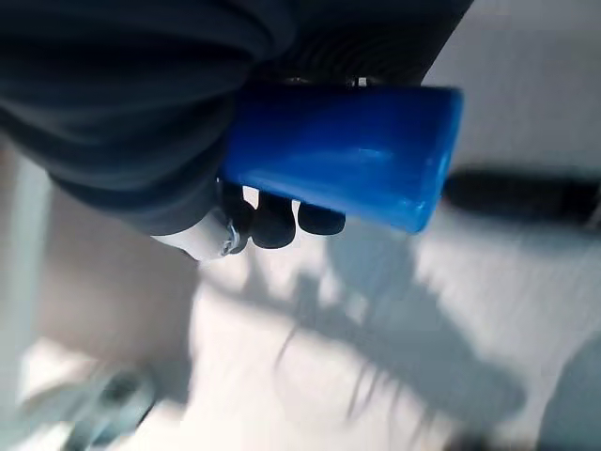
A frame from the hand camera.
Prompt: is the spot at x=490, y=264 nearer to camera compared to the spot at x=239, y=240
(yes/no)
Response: No.

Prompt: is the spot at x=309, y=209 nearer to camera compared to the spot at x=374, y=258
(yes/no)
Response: Yes.

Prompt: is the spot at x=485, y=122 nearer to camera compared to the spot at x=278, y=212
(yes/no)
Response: No.

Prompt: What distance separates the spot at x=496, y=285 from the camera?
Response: ~34.7 cm.

